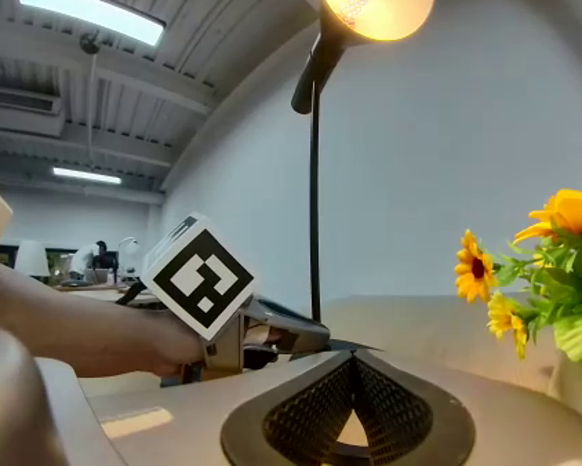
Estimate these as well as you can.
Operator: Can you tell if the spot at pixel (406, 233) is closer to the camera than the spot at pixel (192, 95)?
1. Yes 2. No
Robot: 1.
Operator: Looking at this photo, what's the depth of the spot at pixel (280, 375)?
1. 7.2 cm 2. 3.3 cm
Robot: 1.
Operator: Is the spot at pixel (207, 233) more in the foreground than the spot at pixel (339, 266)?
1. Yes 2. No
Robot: 1.
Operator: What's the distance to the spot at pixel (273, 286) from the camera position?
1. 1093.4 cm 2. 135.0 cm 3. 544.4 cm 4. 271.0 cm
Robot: 2.
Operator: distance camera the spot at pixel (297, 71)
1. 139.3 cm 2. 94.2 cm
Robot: 1.
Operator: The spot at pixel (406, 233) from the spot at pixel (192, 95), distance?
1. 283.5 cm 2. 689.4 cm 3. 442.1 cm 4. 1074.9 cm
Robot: 1.
